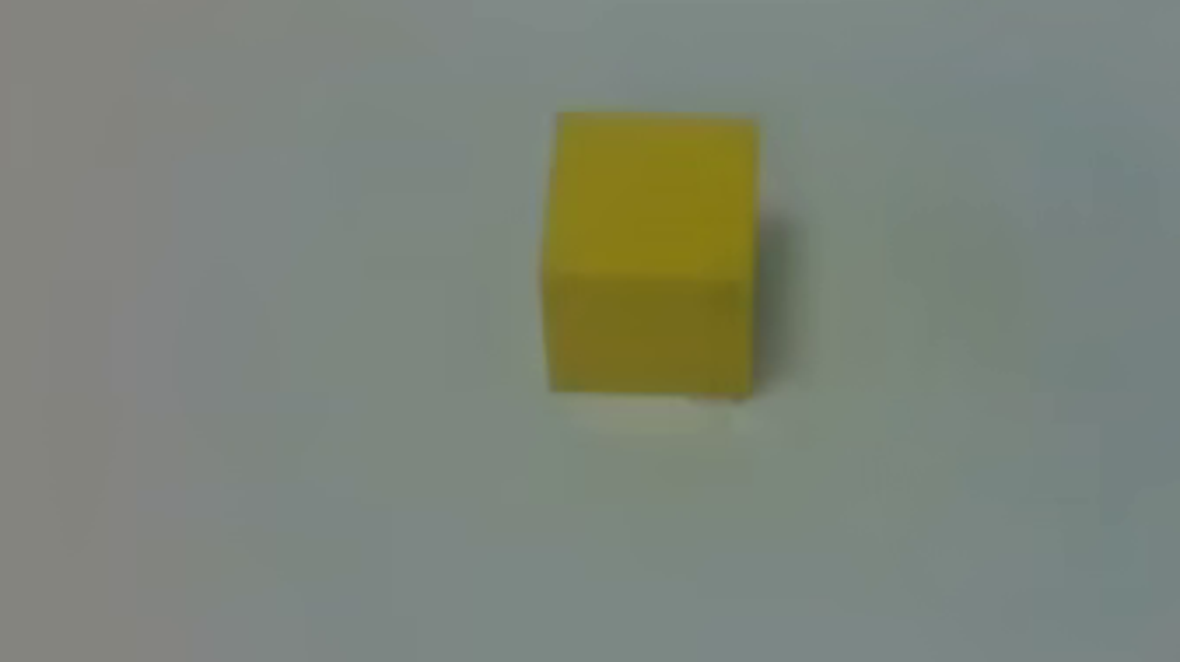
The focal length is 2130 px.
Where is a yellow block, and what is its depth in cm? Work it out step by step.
Pixel: (649, 250)
Opposite edges: (649, 113), (649, 394)
Size in pixels = 394 - 113 = 281 px
True size: about 5.5 cm
Distance = focal length * true size / size in pixels = 2130 * 5.5 / 281 = 41.7 cm
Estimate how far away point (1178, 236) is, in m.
0.453
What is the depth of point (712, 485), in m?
0.409
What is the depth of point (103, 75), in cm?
46.2
